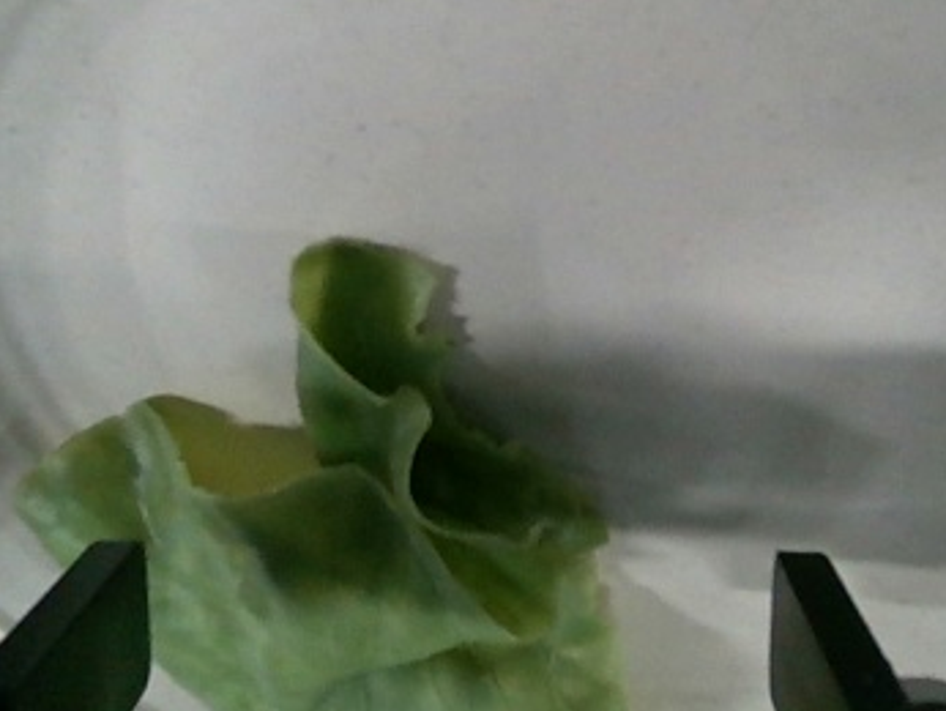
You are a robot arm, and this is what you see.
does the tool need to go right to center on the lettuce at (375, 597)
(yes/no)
No
